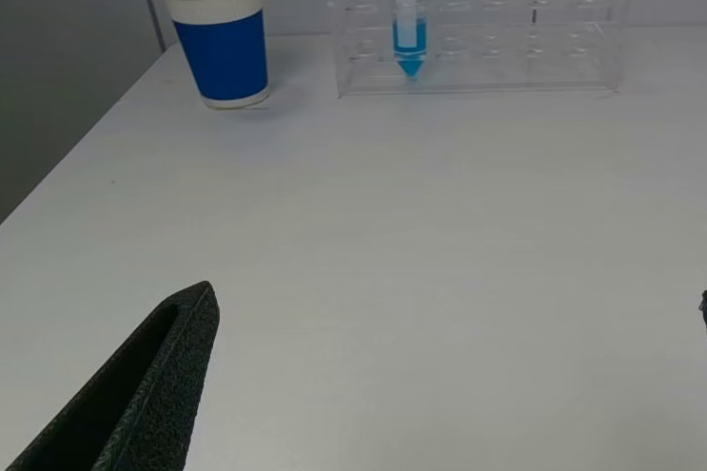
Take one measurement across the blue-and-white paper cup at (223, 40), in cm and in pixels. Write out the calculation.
True span ≈ 6.8 cm
Edges: (181, 44), (265, 38)
Span in the image = sqrt((265 - 181)^2 + (44 - 38)^2) = 84 px
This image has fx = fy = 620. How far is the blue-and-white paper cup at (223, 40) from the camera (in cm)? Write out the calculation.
Depth = focal length * true span / span in the image = 620 * 6.8 / 84 = 50.2 cm
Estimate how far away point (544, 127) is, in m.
0.48
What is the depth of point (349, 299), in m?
0.33
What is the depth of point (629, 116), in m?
0.49
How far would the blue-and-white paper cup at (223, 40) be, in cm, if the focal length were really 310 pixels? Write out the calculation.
Depth = focal length * true span / span in the image = 310 * 6.8 / 84 = 25.1 cm
